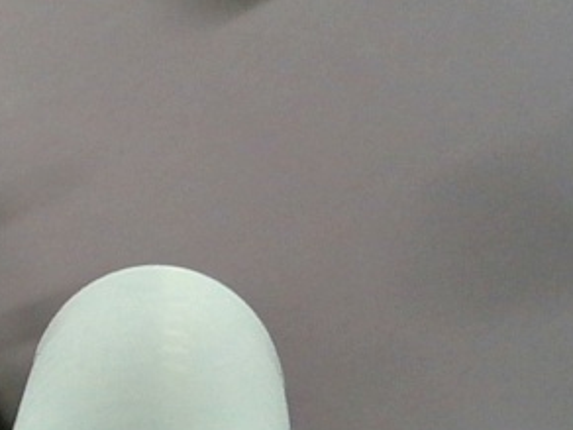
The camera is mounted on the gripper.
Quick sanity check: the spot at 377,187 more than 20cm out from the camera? Yes
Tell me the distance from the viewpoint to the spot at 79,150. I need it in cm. 40.5
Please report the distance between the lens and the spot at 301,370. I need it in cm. 44.5
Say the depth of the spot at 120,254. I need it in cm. 42.1
